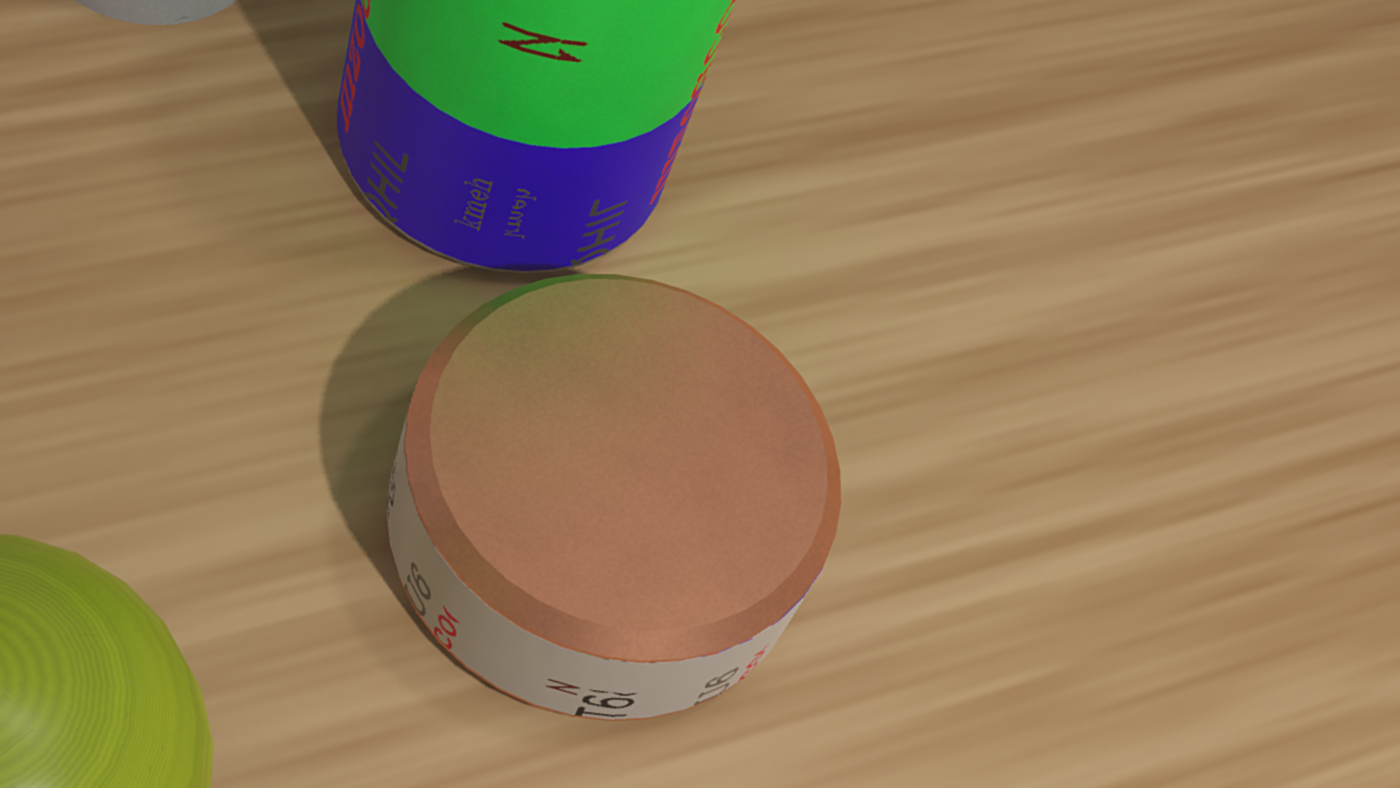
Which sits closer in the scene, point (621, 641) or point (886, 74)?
point (621, 641)

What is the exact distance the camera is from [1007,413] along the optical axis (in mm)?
491

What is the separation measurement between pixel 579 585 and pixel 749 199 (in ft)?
0.440

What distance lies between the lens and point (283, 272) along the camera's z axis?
0.464 m

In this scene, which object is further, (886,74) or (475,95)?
(886,74)

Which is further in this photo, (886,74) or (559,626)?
(886,74)

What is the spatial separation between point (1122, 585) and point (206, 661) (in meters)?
0.192

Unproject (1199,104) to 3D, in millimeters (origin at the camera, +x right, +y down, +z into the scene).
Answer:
(125, -73, 558)

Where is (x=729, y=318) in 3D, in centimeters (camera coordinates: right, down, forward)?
(0.6, -1.5, 44.2)

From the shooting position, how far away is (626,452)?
1.377 ft

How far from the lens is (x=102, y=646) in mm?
340

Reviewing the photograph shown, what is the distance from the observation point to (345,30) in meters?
0.503

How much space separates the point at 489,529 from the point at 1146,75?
0.787ft

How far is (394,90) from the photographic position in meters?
0.442

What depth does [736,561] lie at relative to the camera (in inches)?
16.26

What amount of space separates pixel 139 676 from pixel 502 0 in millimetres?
141

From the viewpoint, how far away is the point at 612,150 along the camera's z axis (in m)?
0.444
